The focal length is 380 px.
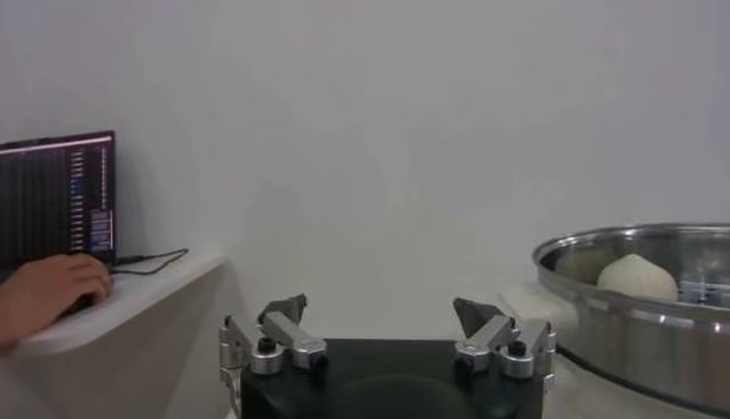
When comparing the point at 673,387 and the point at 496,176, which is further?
the point at 496,176

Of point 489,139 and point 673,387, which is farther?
point 489,139

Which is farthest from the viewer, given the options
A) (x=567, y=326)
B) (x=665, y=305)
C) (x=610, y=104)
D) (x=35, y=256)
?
(x=35, y=256)

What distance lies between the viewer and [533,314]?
32.1 cm

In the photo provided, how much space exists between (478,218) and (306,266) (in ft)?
1.078

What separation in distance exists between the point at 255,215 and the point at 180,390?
40.7cm

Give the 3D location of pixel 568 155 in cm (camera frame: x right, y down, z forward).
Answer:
(34.8, -9.3, 64.4)

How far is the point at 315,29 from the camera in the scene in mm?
669

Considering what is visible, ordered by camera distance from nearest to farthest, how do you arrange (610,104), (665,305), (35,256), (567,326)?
(665,305) → (567,326) → (610,104) → (35,256)

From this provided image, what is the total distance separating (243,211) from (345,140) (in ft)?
0.782

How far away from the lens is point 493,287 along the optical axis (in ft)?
2.244

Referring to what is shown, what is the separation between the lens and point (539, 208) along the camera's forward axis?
0.660 m

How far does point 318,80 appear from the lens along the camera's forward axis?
67.9 cm

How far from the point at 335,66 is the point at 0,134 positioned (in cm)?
68.5

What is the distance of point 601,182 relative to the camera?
64.2 centimetres

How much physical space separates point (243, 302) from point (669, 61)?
853mm

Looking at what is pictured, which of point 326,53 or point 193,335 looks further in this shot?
point 193,335

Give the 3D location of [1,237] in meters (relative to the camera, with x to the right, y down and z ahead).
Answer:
(-0.677, 0.052, 0.705)

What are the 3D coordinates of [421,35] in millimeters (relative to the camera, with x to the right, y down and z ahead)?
(96, -299, 650)

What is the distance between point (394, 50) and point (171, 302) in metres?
0.645

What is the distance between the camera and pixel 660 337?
0.825ft

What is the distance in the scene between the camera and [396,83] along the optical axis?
0.664 m

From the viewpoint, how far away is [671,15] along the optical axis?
595 mm
